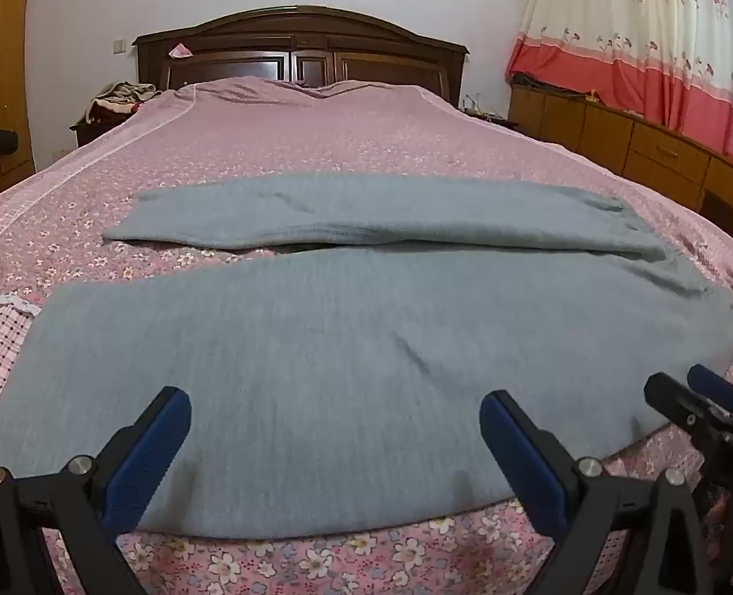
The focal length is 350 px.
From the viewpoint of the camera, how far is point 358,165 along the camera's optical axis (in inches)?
18.61

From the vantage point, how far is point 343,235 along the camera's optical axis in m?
0.267

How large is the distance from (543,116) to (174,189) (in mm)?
2788

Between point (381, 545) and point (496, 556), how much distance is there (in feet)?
0.168

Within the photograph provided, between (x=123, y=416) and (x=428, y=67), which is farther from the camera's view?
(x=428, y=67)

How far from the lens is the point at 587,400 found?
175mm

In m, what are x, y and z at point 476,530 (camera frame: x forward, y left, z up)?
(0.125, -0.050, -0.101)

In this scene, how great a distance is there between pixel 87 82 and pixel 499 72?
10.652 feet

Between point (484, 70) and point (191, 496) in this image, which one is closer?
point (191, 496)

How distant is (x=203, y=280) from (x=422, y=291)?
14.8cm

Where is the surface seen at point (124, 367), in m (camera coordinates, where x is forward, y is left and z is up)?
(0.156, 0.129, -0.039)

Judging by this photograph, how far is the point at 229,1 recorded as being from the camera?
1.596 meters

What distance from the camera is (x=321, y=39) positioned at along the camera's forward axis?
1906 millimetres

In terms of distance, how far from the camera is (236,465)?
131mm

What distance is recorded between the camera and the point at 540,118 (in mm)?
2271

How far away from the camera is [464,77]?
7.865ft

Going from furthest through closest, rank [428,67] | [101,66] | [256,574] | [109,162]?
[428,67] → [101,66] → [109,162] → [256,574]

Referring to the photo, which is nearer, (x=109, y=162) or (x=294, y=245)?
(x=294, y=245)

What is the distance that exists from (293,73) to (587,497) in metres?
2.499

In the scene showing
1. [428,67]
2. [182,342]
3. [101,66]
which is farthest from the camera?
[428,67]

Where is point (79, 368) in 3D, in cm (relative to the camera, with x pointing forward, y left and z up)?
(14.5, 15.7, -4.1)

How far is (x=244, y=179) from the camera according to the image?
37.7 cm

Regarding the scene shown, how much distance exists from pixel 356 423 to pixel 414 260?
13.8 cm
